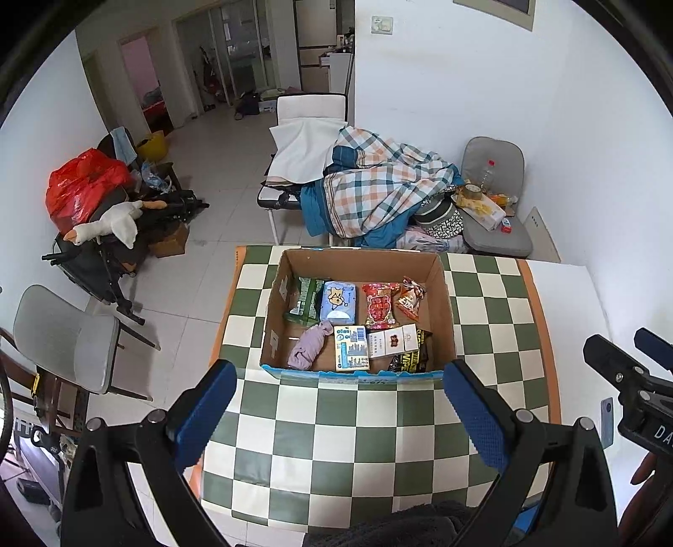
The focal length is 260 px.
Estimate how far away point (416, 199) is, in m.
1.03
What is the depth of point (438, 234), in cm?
115.5
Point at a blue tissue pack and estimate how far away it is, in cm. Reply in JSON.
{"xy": [337, 306], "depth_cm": 54.1}
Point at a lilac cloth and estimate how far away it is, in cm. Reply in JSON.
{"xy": [305, 352], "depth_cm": 47.8}
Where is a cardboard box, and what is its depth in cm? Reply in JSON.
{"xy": [171, 245], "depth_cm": 156.2}
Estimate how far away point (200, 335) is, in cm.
130.5
